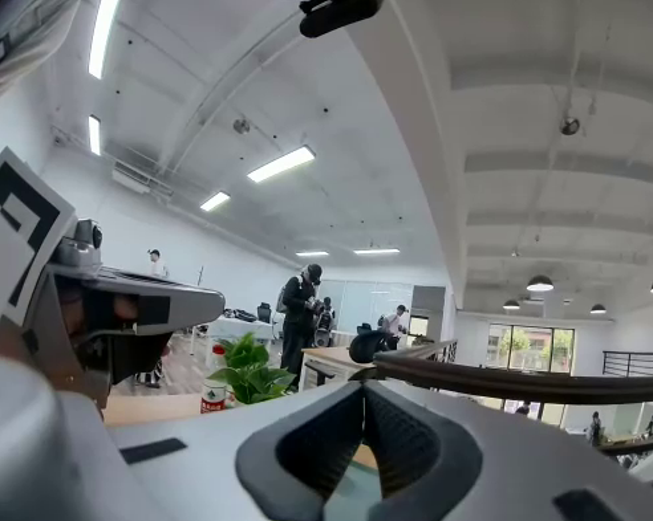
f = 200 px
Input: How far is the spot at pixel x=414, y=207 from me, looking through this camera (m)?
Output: Roughly 4.215 m
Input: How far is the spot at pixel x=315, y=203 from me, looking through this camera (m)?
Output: Roughly 5.133 m
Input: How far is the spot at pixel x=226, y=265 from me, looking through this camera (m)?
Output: Roughly 6.072 m
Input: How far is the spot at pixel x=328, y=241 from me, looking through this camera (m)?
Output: Roughly 7.284 m
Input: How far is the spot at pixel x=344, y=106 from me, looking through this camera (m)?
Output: Roughly 2.490 m
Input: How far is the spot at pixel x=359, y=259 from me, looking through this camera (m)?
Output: Roughly 6.557 m
